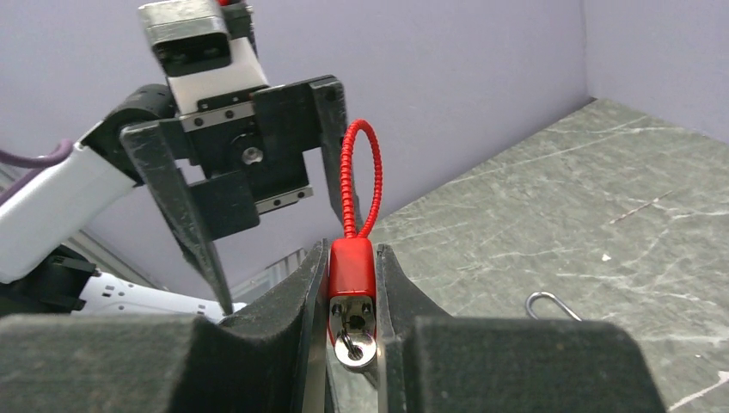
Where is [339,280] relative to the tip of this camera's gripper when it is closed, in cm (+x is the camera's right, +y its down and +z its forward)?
(-0.5, 0.7, -2.3)

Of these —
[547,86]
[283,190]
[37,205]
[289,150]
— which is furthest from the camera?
[547,86]

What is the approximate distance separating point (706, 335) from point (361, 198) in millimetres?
569

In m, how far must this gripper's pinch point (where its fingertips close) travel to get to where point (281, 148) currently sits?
0.15

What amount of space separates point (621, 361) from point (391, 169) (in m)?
0.75

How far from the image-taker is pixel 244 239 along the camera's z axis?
0.78 meters

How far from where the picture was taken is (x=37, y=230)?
13.14 inches

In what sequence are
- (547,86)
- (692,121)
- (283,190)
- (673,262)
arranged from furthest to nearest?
(547,86) → (692,121) → (673,262) → (283,190)

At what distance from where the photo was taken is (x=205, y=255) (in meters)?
0.23

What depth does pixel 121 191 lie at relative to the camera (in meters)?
0.33

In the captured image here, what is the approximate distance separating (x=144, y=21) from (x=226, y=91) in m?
0.06

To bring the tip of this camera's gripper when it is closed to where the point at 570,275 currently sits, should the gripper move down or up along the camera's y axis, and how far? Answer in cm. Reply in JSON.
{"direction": "down", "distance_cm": 8.1}

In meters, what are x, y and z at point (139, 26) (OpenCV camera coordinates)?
(-0.338, -0.260, 0.538)

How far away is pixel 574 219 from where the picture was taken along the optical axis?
58.7cm

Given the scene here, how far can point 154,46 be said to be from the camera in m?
0.20

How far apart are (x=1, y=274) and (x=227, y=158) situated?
276 mm

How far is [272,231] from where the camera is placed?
784mm

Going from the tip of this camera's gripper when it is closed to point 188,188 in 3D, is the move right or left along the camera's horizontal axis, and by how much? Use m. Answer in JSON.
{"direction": "left", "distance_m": 0.110}

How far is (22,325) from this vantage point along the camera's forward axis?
33 mm

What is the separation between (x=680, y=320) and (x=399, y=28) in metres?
0.57

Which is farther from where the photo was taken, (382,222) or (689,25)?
(382,222)

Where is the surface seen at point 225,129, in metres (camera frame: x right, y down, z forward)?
(-0.099, -0.051, 0.253)

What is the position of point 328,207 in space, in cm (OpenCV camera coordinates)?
(-8.9, 0.6, 78.7)

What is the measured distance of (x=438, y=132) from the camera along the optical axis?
2.491 ft

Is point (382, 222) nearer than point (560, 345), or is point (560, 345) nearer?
point (560, 345)

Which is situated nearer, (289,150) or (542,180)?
(289,150)

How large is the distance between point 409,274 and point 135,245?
534 mm
